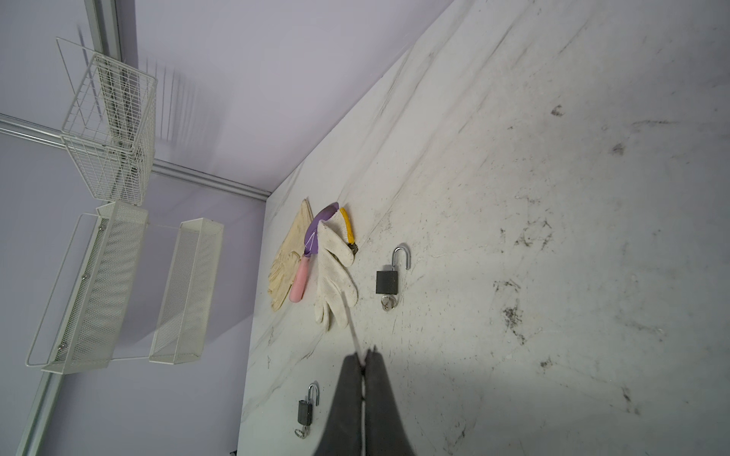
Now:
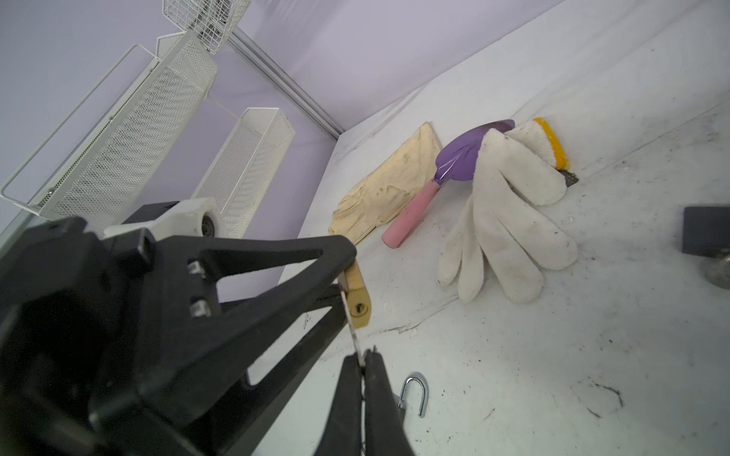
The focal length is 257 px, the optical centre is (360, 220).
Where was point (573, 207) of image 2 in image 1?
[357, 267]
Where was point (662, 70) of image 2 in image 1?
[379, 178]
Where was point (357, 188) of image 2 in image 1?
[278, 253]
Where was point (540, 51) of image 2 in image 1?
[345, 148]
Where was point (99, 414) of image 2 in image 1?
out of view
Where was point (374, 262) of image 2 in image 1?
[293, 312]
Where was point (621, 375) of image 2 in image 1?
hidden
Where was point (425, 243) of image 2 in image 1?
[311, 294]
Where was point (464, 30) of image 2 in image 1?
[310, 125]
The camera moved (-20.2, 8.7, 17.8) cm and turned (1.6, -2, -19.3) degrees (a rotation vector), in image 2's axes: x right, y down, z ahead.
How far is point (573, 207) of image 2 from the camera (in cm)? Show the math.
Match in image 1: (357, 267)
Lens distortion: small
With the camera's turn undone = (357, 267) rotated by (-1.6, 2, 19.3) degrees = (349, 272)
Disparity in x = 349 - 573 = -224 px
Pixels from centre = 349 - 360 = -11 px
Depth = (focal length · move right - pixels from centre · move ahead) / disparity = (257 · (-20.2) - (-11) · 17.8) / (-224) = (-5191.4 - (-195.8)) / (-224) = -4995.6 / (-224) = 22.3 cm
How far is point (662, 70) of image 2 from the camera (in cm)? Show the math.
Match in image 1: (379, 178)
Lens distortion: small, but non-square pixels can throw off triangulation
Depth by eye ≈ 22.3 cm
